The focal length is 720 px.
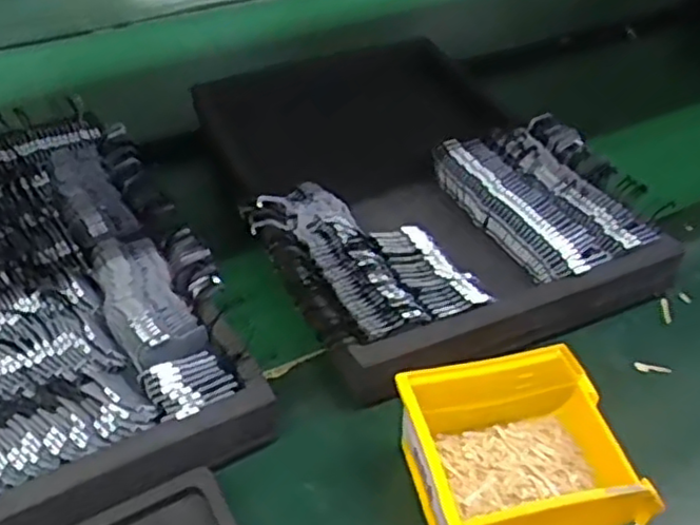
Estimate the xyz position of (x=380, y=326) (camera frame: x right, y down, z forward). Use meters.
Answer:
(0.021, 0.044, 0.499)

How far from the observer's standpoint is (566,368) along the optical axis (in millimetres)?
467

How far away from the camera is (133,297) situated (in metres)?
0.538

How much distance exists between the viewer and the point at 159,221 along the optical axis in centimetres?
61.0

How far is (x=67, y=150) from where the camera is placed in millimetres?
675

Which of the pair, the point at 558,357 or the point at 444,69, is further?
the point at 444,69

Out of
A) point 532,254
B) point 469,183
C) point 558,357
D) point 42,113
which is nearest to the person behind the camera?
point 558,357

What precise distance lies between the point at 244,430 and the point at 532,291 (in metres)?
0.235

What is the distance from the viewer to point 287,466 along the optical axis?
475 mm

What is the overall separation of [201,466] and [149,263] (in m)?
0.181

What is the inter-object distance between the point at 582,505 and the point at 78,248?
0.421 m

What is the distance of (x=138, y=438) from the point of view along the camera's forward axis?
17.71 inches

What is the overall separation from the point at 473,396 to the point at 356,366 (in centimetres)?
8.1

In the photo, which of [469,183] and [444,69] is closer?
[469,183]

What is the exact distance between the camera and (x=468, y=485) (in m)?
0.460

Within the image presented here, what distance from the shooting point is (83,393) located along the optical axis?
0.479 m

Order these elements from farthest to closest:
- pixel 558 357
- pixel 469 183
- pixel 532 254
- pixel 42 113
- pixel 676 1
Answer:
pixel 676 1, pixel 42 113, pixel 469 183, pixel 532 254, pixel 558 357

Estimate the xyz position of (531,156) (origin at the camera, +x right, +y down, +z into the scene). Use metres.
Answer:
(0.156, -0.091, 0.614)

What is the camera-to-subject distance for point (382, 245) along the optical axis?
1.823ft

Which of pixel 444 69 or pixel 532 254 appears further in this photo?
pixel 444 69

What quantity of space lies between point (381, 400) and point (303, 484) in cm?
7.7

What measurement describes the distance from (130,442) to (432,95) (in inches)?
17.96

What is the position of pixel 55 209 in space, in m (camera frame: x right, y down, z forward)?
(-0.253, -0.046, 0.615)
